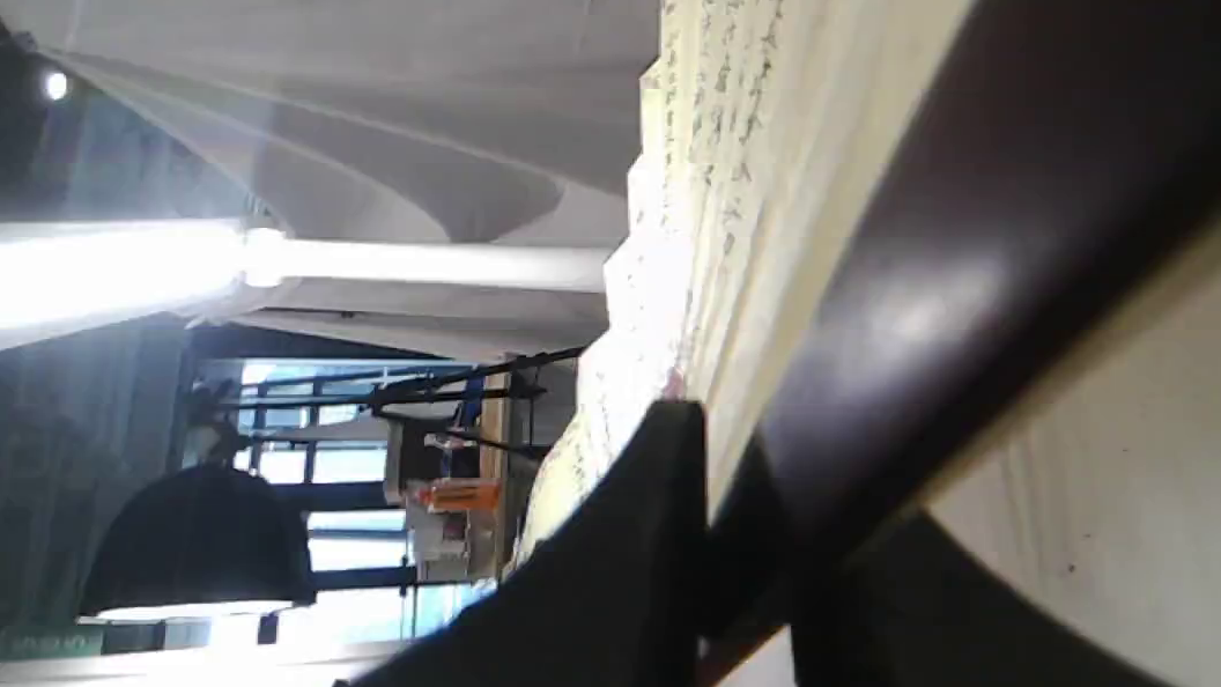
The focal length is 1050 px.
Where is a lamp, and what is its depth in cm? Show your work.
Pixel: (201, 556)
Opposite edges: (188, 469), (198, 617)
Apparent size = √((198 − 188)² + (617 − 469)²) = 148 px
Real size ≈ 52.8 cm
Distance = focal length × real size / apparent size = 1050 × 52.8 / 148 = 374.6 cm
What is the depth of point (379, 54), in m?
1.93
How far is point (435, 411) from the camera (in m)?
3.26
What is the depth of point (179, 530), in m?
3.49
